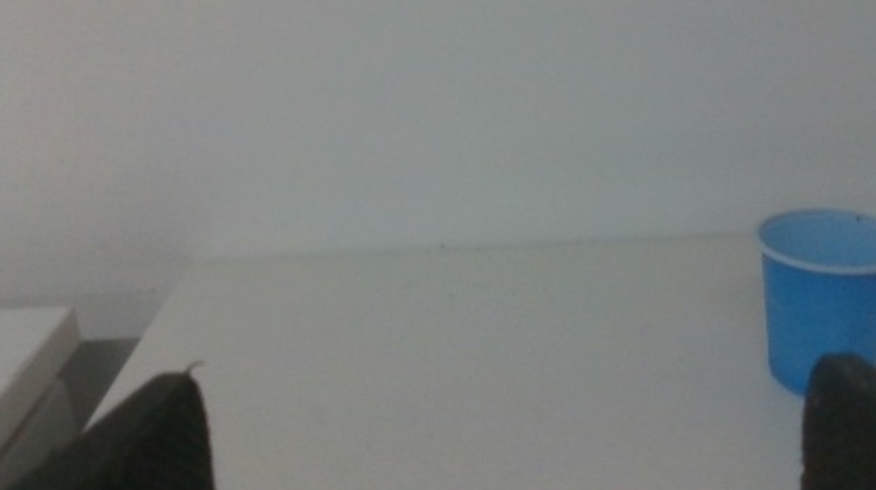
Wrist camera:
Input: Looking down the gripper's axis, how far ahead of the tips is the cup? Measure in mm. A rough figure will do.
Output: 291
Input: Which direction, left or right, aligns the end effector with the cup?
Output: right
